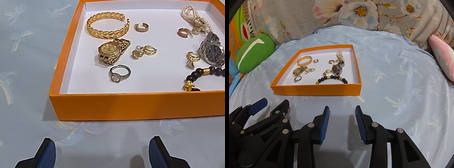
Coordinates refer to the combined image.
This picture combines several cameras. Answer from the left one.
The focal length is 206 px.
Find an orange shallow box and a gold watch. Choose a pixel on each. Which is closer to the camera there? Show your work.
Orange shallow box: pixel (167, 104), depth ≈ 14.1 cm
Gold watch: pixel (113, 51), depth ≈ 20.3 cm
Comparison: 14.1 < 20.3
Answer: orange shallow box
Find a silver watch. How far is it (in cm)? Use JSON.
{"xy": [213, 48], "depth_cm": 19.0}
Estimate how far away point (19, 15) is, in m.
0.312
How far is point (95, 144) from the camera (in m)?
0.146
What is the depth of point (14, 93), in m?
0.191
